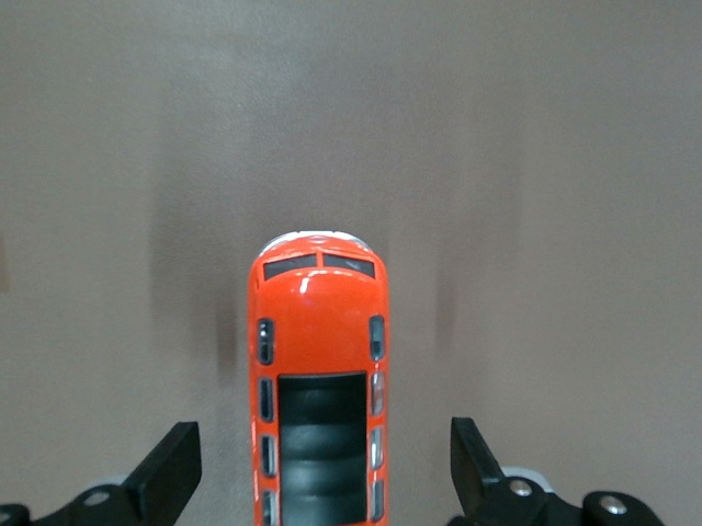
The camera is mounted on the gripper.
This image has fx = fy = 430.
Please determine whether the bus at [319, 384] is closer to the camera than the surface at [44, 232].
Yes
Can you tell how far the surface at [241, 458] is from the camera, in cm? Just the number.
18.1
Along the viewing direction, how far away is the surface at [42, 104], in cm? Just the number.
16.0
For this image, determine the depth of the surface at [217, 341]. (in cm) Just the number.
17.6
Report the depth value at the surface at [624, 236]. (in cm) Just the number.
19.7
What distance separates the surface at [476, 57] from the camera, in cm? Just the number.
18.1
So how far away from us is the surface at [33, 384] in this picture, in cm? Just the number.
16.7
